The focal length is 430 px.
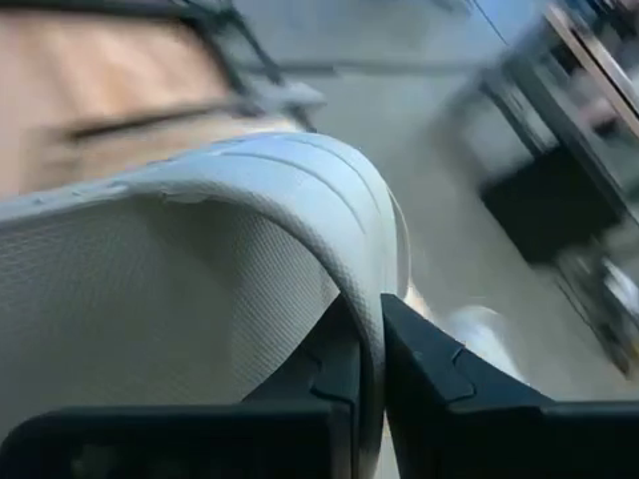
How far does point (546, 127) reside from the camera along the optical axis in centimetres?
309.1

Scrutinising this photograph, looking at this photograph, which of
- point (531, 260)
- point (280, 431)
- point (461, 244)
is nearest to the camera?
point (280, 431)

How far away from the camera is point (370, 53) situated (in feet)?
9.404

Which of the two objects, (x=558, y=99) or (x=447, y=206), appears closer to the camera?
(x=447, y=206)

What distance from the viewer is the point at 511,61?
303.3 cm

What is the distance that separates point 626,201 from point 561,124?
695mm

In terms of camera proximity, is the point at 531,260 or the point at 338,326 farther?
the point at 531,260

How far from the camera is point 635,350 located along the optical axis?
2739 millimetres

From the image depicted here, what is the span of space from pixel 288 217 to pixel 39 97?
1.476 feet

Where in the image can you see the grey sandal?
[179, 266]

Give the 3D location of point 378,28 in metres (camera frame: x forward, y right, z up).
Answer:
(3.145, 0.434, 1.540)

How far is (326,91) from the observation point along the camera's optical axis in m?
2.409

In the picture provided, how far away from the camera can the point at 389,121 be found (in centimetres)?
264.7

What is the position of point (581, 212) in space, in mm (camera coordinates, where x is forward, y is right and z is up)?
(2567, 1594, 166)

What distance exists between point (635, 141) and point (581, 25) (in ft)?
2.771

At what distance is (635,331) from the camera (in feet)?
9.225

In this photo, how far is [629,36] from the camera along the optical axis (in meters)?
2.693

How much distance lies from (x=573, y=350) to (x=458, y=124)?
68.33 inches
